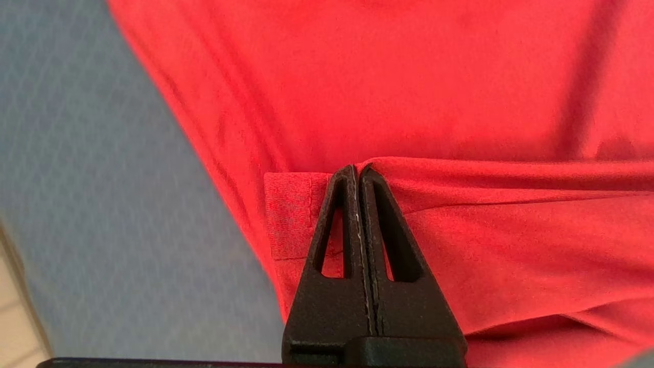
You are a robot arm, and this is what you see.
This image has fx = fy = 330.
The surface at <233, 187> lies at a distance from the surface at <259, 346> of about 7.8 centimeters.
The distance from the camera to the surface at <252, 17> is 13.8 centimeters.
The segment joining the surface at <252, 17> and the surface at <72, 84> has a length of 9.0 centimeters.
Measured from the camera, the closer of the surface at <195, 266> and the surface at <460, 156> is the surface at <460, 156>.
